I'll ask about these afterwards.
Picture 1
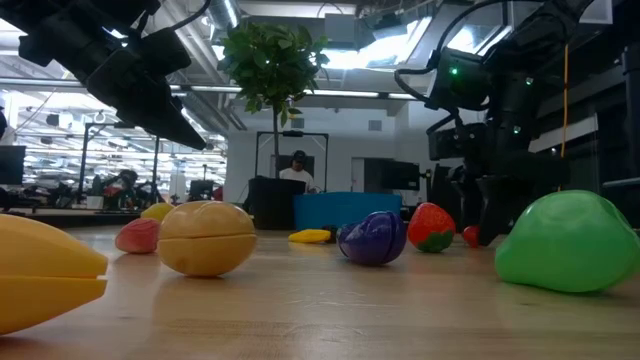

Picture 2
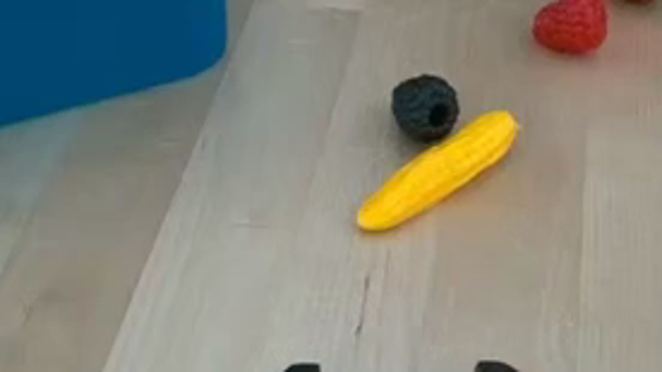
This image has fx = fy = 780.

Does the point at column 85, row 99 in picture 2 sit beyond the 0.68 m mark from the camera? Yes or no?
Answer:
no
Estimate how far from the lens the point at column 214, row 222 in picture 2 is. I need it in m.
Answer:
0.265 m
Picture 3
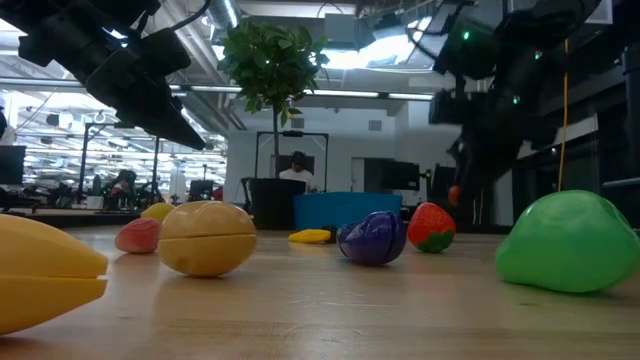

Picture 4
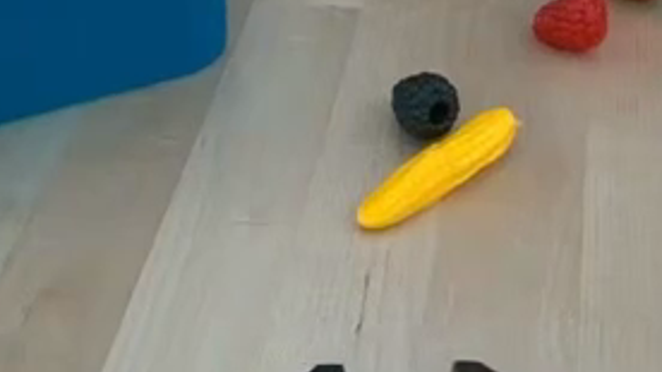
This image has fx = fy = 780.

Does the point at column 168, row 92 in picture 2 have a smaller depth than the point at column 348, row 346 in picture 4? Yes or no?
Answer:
no
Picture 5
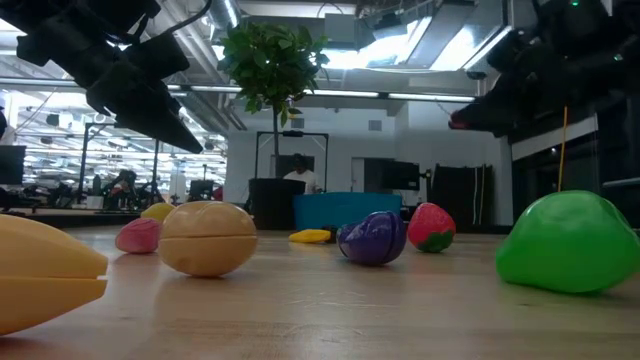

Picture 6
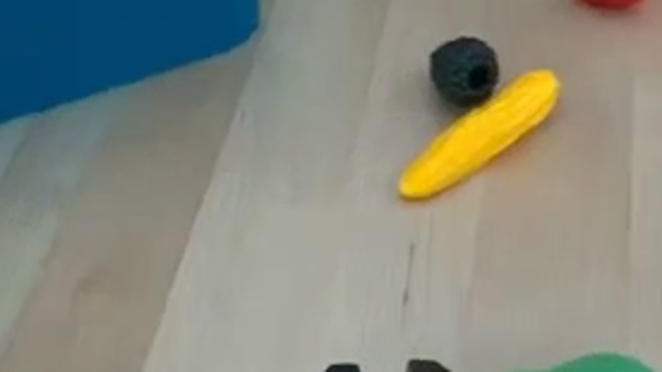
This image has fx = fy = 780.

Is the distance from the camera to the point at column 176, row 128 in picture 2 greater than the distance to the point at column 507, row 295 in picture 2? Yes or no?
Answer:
yes
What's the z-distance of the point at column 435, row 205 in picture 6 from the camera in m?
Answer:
0.255 m
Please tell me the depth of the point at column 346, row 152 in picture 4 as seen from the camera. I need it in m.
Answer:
0.282 m
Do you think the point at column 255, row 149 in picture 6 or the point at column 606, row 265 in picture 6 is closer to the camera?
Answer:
the point at column 606, row 265 in picture 6
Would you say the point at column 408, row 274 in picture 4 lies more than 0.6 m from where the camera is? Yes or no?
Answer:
no
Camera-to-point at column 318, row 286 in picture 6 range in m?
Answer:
0.240 m
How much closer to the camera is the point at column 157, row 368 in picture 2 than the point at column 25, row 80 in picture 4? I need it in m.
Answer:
0.059 m
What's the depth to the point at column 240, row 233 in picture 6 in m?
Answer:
0.256 m
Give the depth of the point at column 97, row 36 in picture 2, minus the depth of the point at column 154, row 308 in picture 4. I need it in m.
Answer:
0.043 m
